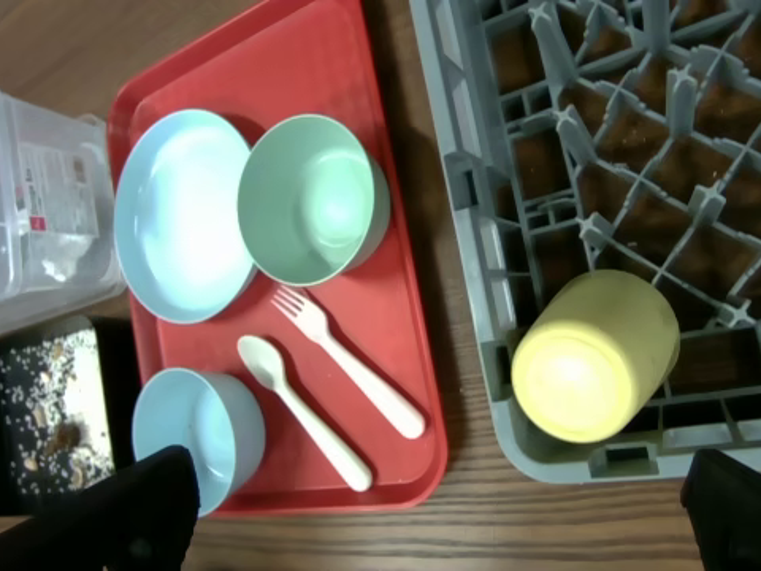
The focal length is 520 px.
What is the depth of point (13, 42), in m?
0.590
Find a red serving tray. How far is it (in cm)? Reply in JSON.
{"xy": [279, 65], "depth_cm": 42.4}
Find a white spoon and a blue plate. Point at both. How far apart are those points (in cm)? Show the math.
White spoon: at (262, 357), depth ≈ 42.0 cm
Blue plate: at (184, 259), depth ≈ 46.8 cm
Offset across the image ≈ 12.1 cm
Depth offset = 46.8 − 42.0 = 4.8 cm
Total distance = √(offset across the image² + depth offset²) = √(12.1² + 4.8²) = 13.0 cm
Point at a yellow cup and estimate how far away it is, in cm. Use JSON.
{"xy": [596, 354], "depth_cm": 21.7}
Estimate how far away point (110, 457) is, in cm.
51.2
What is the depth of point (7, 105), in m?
0.427
